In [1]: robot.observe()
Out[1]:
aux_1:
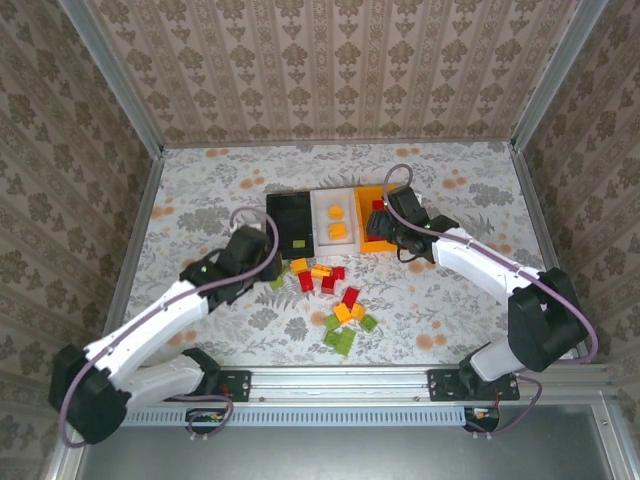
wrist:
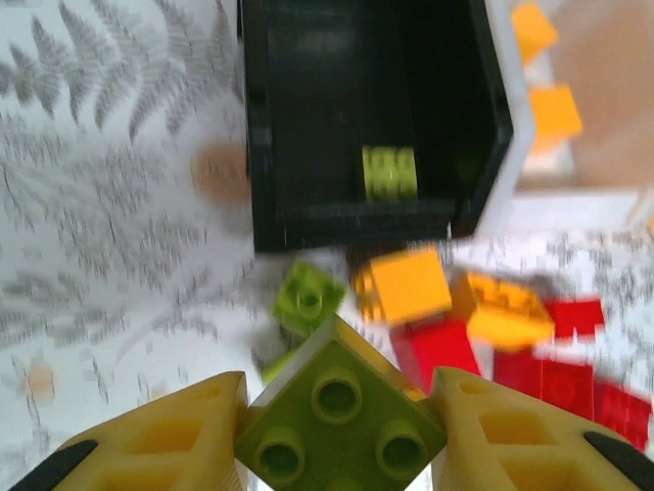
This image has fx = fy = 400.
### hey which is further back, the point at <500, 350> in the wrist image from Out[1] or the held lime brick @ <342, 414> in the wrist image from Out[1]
the point at <500, 350> in the wrist image from Out[1]

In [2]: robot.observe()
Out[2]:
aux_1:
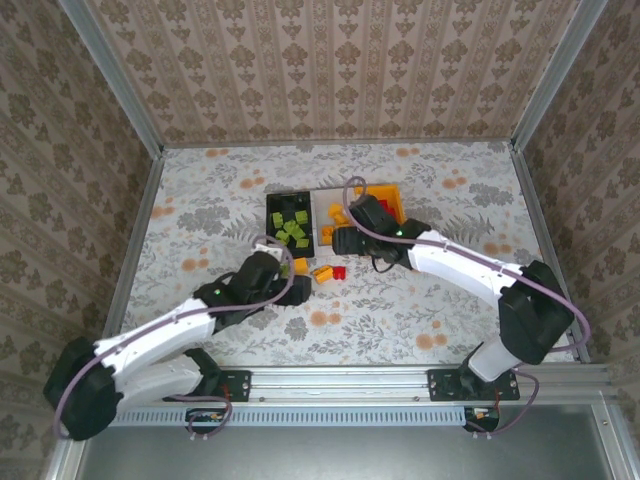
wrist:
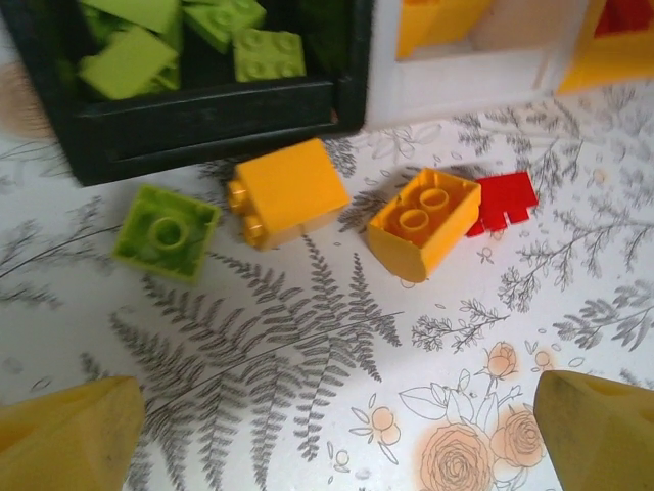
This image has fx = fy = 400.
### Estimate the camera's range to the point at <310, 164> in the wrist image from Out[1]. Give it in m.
approximately 0.240 m

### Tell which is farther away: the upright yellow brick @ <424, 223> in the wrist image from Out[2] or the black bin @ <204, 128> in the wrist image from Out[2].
the upright yellow brick

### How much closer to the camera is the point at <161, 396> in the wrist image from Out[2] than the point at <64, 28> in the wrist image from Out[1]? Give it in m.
0.069 m

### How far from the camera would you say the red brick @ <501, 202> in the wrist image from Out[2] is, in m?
approximately 0.192 m

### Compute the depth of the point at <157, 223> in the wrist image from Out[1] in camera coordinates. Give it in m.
approximately 0.218 m

